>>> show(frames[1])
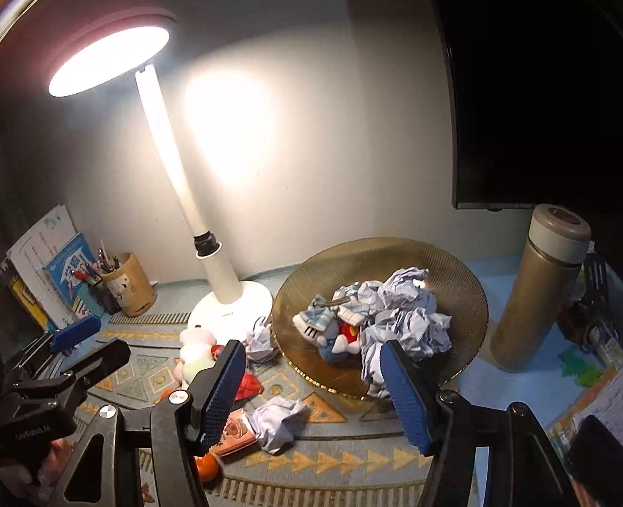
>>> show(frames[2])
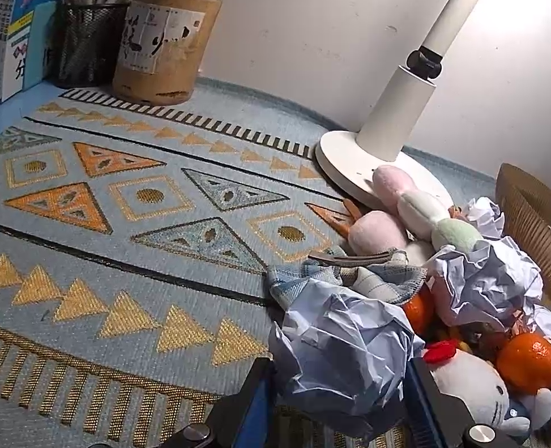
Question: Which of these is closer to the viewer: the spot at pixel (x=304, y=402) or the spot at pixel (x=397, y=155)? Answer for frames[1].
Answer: the spot at pixel (x=304, y=402)

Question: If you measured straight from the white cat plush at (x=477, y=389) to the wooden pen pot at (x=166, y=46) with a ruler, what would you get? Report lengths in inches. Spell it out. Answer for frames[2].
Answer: fourteen inches

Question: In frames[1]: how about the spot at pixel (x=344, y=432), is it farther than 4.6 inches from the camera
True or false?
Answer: true

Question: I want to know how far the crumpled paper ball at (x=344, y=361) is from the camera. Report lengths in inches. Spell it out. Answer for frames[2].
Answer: four inches

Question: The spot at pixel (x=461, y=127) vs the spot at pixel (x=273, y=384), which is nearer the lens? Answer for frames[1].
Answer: the spot at pixel (x=461, y=127)

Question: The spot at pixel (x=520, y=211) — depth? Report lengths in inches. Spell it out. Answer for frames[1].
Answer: fourteen inches

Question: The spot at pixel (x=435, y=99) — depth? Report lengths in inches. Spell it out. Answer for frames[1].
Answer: twelve inches

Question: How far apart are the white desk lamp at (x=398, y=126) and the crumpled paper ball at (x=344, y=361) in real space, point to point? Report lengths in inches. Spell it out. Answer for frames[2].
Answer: twelve inches

